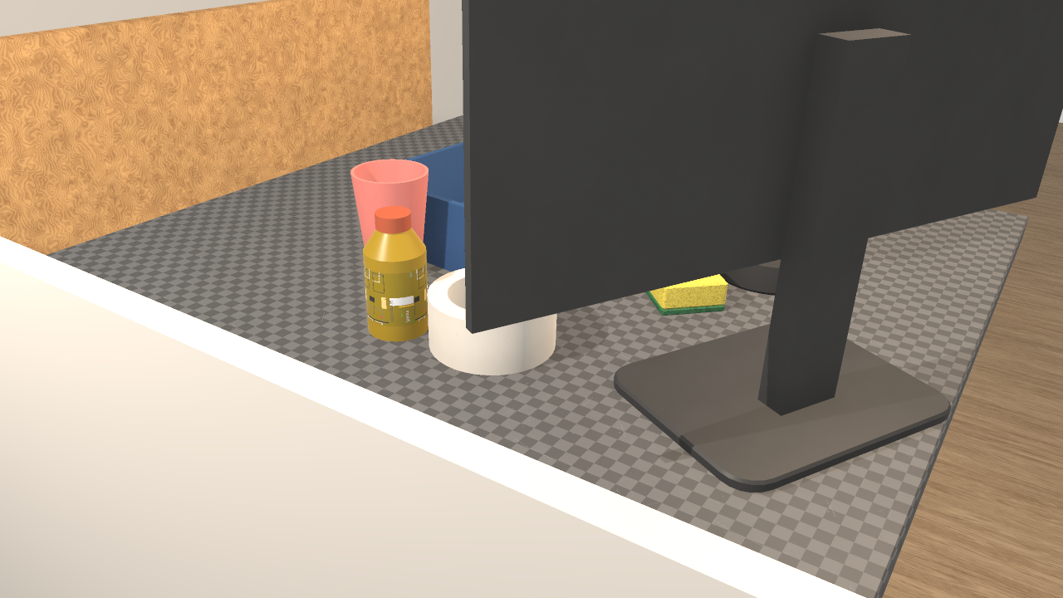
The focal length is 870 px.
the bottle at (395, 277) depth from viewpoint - 28.4 inches
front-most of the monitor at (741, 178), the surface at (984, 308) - the monitor at (741, 178)
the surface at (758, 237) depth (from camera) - 23.3 inches
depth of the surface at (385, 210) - 28.7 inches
